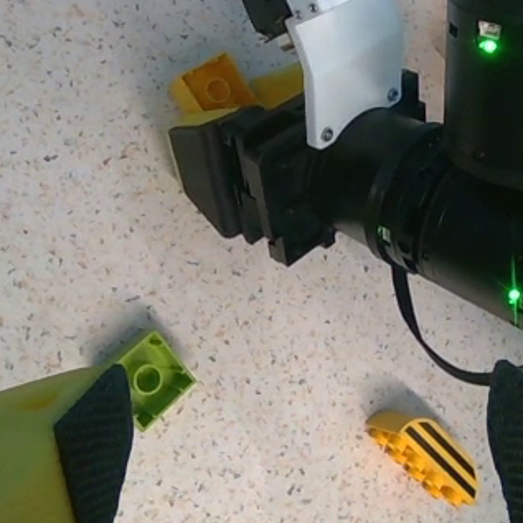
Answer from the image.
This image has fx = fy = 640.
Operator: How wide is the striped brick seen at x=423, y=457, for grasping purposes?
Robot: Somewhere near 3.0 cm.
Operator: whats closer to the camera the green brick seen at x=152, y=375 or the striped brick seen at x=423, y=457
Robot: Pretty sure it's the green brick.
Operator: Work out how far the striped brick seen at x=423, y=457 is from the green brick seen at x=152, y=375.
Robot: Estimated: 15.0 cm.
